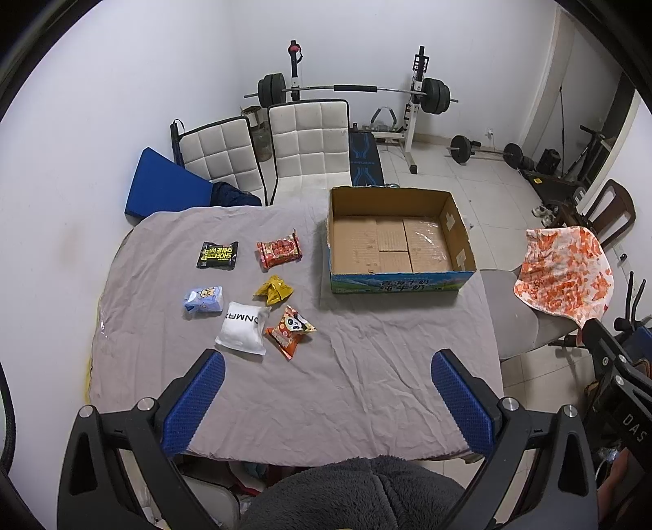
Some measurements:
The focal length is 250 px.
- depth of the empty open cardboard box: 68.9 centimeters
- depth to the point at <357, 450>: 42.9 centimeters
- the point at <256, 115> depth estimate: 177.5 centimeters
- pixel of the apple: No apple visible
- the grey-clothed table located at <346, 379> camera range: 50.9 centimeters
